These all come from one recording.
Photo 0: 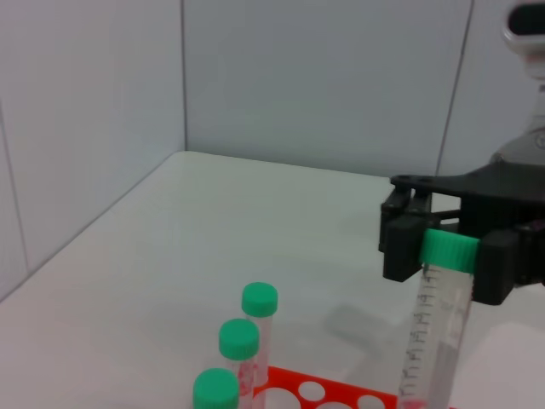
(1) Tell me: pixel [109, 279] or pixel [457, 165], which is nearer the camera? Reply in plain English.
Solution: Closer: pixel [109, 279]
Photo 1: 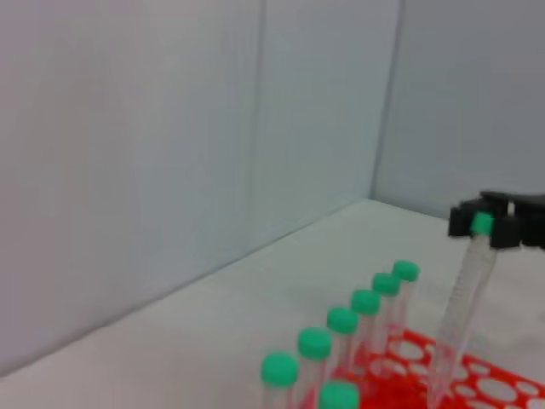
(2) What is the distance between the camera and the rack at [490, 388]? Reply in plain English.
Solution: Roughly 15.6 inches.
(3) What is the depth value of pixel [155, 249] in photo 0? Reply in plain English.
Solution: Maybe 21.1 inches.
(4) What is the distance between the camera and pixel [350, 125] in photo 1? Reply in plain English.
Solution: I'd estimate 31.5 inches.
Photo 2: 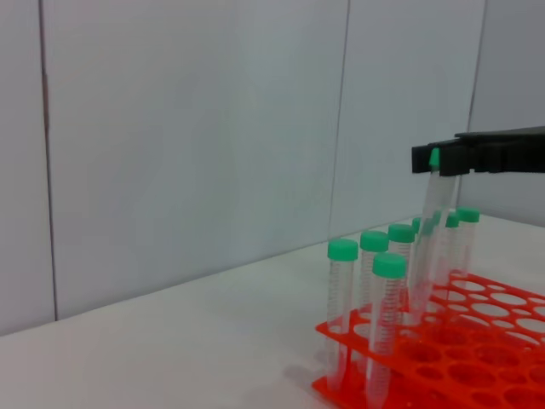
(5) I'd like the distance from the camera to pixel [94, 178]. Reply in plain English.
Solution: The camera is 19.1 inches from pixel [94, 178].
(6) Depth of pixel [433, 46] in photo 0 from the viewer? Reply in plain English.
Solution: Its depth is about 25.9 inches.
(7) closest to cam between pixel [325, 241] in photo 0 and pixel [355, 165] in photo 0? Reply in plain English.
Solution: Pixel [325, 241] in photo 0 is nearer the lens.
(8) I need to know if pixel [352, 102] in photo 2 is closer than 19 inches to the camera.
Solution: No
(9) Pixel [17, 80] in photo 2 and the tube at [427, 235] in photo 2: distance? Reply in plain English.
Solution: 13.7 inches
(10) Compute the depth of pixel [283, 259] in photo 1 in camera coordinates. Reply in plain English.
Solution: It's about 26.6 inches away.
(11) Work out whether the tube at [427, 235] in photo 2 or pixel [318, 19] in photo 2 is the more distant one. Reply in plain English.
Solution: Pixel [318, 19] in photo 2 is farther.
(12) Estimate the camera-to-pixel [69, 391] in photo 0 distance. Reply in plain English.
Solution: Roughly 14.5 inches.
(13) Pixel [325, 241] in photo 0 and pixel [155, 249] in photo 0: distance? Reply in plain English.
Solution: Around 7.3 inches, point to point.
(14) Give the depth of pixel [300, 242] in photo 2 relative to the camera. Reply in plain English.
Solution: Looks like 27.6 inches.
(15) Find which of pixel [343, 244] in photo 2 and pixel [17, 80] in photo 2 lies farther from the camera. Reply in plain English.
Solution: Looks like pixel [17, 80] in photo 2.
